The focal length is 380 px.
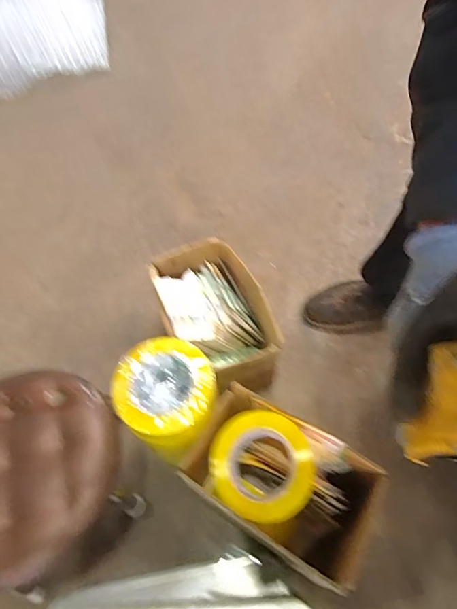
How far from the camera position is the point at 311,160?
1.171m

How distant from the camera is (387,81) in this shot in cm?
137.0

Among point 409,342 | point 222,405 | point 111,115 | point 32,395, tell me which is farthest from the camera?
point 111,115

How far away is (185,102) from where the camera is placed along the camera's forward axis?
1.525 metres

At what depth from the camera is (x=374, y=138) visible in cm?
122.4

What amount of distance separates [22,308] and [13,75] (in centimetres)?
121.3

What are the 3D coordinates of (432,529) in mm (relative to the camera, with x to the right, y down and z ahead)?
(335, 369, 628)

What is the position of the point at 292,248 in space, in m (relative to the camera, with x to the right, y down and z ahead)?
(0.162, -0.143, 0.977)

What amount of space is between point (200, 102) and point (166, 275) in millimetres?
1077

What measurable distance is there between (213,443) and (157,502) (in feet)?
0.863

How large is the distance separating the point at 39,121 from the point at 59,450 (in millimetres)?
1158

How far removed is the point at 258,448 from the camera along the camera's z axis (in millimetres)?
535

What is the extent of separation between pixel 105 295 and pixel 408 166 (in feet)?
3.050

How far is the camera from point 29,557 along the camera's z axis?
1.656ft

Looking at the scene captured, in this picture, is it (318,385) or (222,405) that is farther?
(318,385)

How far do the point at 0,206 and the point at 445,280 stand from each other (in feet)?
3.767

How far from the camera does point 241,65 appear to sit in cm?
165.9

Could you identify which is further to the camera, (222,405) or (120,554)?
(120,554)

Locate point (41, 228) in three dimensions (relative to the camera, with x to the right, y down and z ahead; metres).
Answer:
(-0.504, -0.206, 1.030)

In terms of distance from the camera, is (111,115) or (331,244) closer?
(331,244)

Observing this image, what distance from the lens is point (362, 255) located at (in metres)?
0.953

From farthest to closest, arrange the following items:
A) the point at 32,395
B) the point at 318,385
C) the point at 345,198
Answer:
the point at 345,198 → the point at 318,385 → the point at 32,395

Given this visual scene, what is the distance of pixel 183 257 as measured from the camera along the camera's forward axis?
2.535 feet
